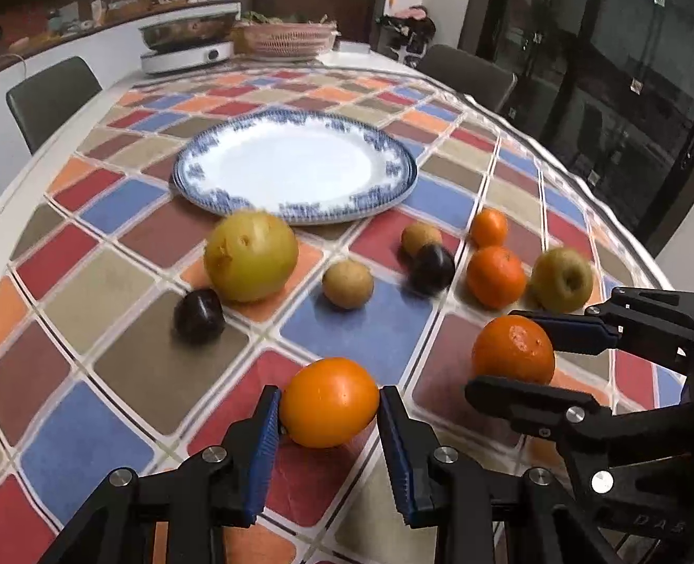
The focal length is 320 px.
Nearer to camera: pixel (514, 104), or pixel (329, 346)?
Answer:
Pixel (329, 346) is nearer the lens.
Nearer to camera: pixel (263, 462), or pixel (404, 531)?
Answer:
Pixel (263, 462) is nearer the lens.
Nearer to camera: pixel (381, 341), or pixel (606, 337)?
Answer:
Pixel (606, 337) is nearer the lens.
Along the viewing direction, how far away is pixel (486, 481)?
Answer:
I'd estimate 2.5 in.
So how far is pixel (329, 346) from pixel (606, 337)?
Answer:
About 5.5 in, straight-line.
